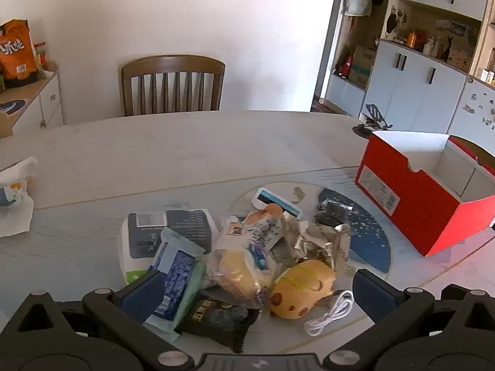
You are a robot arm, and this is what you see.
Roughly how far is the open red box at (433, 196) from the bagged bread at (242, 263) in the actual scene? In inches, please.
11.8
Find the distance between the silver foil wrapper at (320, 241) and the black packet at (219, 319). In inches, please.
6.0
What's the grasp width for the yellow cheese-shaped toy? In inches, please.
1.9
How long is the yellow cheese-shaped toy physically? In inches, please.
3.1
Checking: how far is the blue-and-white packet at (174, 278) from my camera right now? In inches, please.
11.2
I need the actual distance from the blue-and-white packet at (174, 278) to the yellow cheese-shaped toy at (303, 288), not the on-screen one. In inches, please.
5.2
